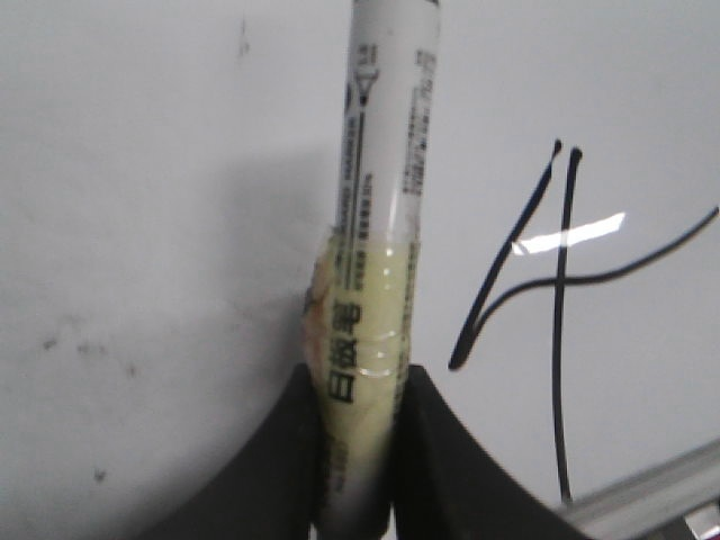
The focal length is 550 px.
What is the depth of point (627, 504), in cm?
19.2
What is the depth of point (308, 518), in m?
0.068
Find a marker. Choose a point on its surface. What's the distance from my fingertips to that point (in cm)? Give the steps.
Where the fingertips would meet: pixel (358, 405), depth ≈ 11.6 cm
Marker: pixel (376, 224), depth ≈ 9.1 cm
Forward = object depth - fingertip depth = 9.1 - 11.6 = -2.5 cm
Right of the fingertips ≈ 0.3 cm
Down from the fingertips ≈ -3.7 cm
Distance = sqrt(forward^2 + right^2 + down^2) = sqrt((-2.5)^2 + 0.3^2 + (-3.7)^2) = 4.5 cm
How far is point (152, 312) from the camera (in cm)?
14.0
